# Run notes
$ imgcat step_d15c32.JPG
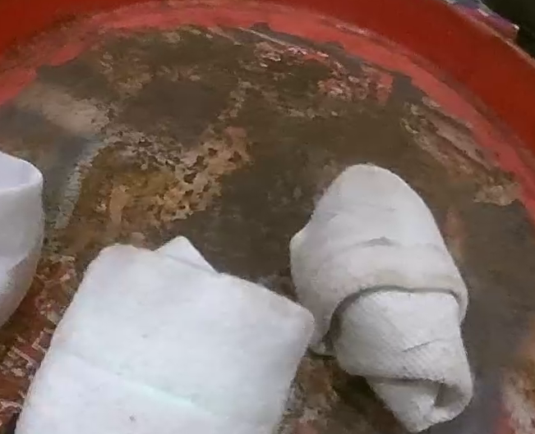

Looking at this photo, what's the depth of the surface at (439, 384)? about 4.8in
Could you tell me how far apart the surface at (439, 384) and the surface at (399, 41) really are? about 7.9in
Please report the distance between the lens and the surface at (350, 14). about 10.5in
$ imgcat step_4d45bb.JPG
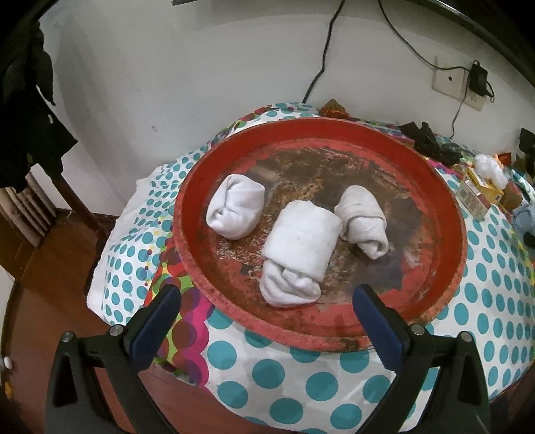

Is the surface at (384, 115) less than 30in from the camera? yes
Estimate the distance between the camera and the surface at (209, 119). about 18.4in
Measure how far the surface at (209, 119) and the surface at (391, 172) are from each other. about 17.4in
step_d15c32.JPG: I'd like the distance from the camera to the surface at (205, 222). about 6.6in
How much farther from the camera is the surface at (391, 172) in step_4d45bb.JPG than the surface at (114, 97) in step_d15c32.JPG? 2.0in
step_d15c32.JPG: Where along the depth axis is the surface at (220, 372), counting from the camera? about 3.4in
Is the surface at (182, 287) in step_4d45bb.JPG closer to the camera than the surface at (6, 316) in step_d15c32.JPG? no
